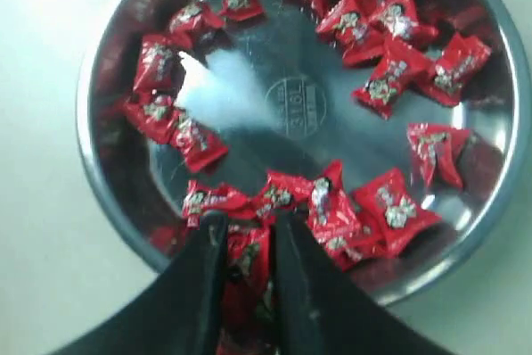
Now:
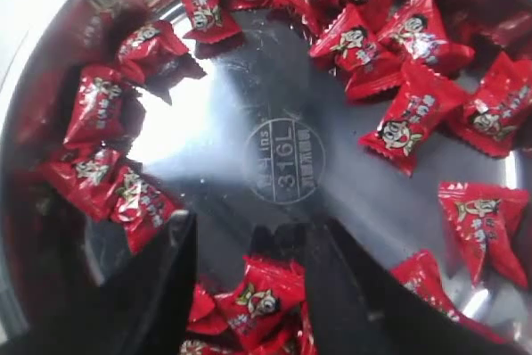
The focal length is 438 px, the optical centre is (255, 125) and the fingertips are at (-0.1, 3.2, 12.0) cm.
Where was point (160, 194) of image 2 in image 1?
[205, 128]
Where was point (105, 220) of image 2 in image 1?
[166, 145]
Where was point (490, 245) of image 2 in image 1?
[439, 163]
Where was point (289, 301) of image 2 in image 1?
[299, 196]
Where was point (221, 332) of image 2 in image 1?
[251, 218]
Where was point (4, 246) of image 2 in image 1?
[97, 159]
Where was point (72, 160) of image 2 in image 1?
[139, 102]
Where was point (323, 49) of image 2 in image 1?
[327, 27]
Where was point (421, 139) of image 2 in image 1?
[396, 93]
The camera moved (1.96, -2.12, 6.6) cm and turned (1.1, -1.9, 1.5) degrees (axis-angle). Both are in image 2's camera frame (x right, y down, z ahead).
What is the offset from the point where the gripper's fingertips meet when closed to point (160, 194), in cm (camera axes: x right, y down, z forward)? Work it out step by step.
Match in image 1: (205, 128)
Lens distortion: small
Without the rotation = (205, 128) rotated by (-1.1, 1.9, -1.5) degrees = (220, 138)
Disparity in x = 220 - 160 = 60 px
Pixels from centre = 220 - 255 = -35 px
Depth = (focal length × move right - pixels from centre × move ahead) / disparity = (438 × 1.96 - (-35) × 6.6) / 60 = (858.48 - (-231)) / 60 = 1089.48 / 60 = 18.2 cm
Right of the camera = (x - centre x) × depth / focal length = (160 - 255) × 18.2 / 438 = -3.9 cm
Down from the camera = (y - centre y) × depth / focal length = (194 - 125) × 18.2 / 438 = 2.9 cm
From the fingertips = (right, down, depth) - fingertips = (-3.9, 2.9, 18.2) - (-0.1, 3.2, 12.0) = (-3.8, -0.3, 6.2) cm
Between the fingers? no
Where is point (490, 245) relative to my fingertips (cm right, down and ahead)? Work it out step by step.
Match in image 1: (439, 163)
Lens distortion: small
Without the rotation = (439, 163) rotated by (-1.1, 1.9, -1.5) degrees = (458, 167)
Disparity in y = 167 - 245 = -78 px
Pixels from centre = 167 - 125 = 42 px
Depth = (focal length × move down - pixels from centre × move ahead) / disparity = (438 × (-2.12) - 42 × 6.6) / (-78) = (-928.56 - 277.2) / (-78) = -1205.76 / (-78) = 15.5 cm
Right of the camera = (x - centre x) × depth / focal length = (490 - 255) × 15.5 / 438 = 8.3 cm
Down from the camera = (y - centre y) × depth / focal length = (245 - 125) × 15.5 / 438 = 4.2 cm
From the fingertips = (right, down, depth) - fingertips = (8.3, 4.2, 15.5) - (-0.1, 3.2, 12.0) = (8.4, 1.0, 3.5) cm
Between the fingers? no
